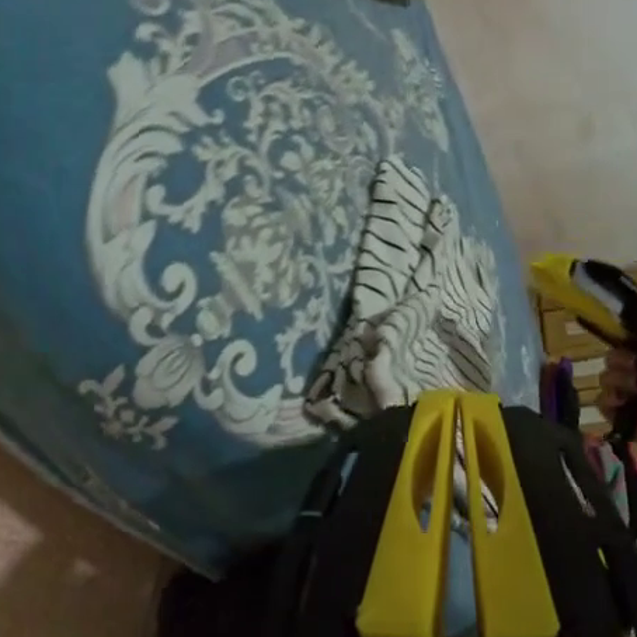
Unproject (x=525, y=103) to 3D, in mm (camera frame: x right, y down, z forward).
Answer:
(1296, -1609, 2392)

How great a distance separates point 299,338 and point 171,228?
127mm

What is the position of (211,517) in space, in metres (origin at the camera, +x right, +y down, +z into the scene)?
(-0.102, 0.161, 0.318)

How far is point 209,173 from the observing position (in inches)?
11.19

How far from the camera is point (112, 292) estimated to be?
0.714ft

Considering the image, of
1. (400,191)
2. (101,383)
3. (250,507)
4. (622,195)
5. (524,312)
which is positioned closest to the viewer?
(101,383)

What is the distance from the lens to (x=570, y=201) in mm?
2738

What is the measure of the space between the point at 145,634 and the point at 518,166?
11.023 ft

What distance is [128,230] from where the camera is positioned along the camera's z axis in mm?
224

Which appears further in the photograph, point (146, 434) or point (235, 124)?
point (235, 124)

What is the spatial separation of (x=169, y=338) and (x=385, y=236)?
11.56 inches

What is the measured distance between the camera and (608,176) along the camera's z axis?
8.065ft

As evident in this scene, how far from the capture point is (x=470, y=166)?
100.3 centimetres

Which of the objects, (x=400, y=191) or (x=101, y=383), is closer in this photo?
(x=101, y=383)

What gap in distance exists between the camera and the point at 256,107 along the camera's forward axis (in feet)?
1.131

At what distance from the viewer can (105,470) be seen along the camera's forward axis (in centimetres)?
30.0

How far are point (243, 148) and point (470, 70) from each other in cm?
280.5

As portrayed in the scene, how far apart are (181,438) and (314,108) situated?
0.360m

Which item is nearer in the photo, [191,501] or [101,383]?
[101,383]

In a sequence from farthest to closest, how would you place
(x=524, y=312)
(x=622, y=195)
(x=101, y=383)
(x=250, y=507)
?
(x=622, y=195)
(x=524, y=312)
(x=250, y=507)
(x=101, y=383)

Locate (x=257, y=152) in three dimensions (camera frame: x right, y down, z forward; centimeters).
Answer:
(-5.7, -13.9, 33.5)

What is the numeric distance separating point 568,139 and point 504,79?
25.90 inches

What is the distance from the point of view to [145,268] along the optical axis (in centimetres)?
23.0
